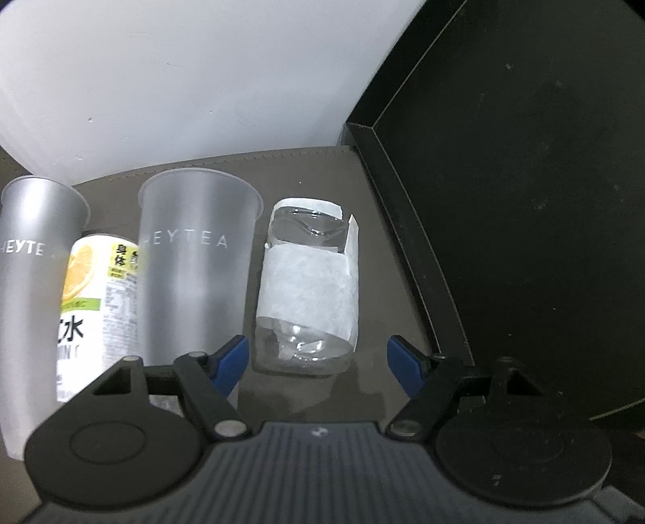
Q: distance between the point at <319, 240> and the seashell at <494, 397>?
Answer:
This photo doesn't show any seashell.
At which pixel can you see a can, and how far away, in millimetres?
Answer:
<96, 298>, 134mm
